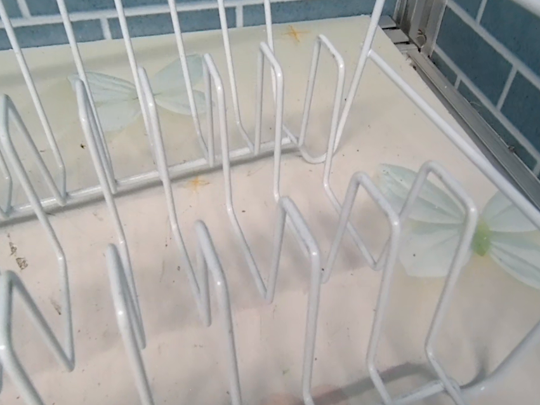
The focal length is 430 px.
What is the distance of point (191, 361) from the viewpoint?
17.9cm

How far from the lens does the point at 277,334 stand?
18.9cm

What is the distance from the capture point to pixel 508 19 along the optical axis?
36.7 centimetres

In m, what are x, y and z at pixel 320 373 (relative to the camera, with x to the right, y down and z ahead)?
(0.021, 0.069, 0.177)

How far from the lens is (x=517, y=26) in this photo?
0.358 meters

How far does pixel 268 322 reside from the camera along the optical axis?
19.4 cm

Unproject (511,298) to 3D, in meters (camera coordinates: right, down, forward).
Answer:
(0.117, 0.045, 0.208)

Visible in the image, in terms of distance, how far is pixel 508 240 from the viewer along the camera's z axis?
234mm

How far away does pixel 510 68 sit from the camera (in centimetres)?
36.9

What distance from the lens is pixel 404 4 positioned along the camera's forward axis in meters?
0.453

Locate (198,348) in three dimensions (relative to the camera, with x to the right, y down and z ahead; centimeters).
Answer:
(-3.2, 6.1, 18.4)

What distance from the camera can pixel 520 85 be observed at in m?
0.360
